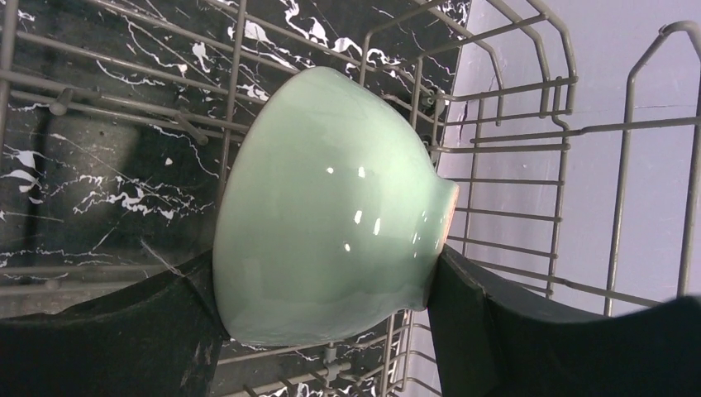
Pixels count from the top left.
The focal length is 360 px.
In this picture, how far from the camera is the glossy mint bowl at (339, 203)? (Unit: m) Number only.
0.103
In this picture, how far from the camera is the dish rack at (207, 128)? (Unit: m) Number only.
0.264
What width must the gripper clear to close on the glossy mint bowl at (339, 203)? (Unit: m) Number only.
0.070
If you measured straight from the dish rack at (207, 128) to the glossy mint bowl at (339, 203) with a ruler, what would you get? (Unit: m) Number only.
0.199
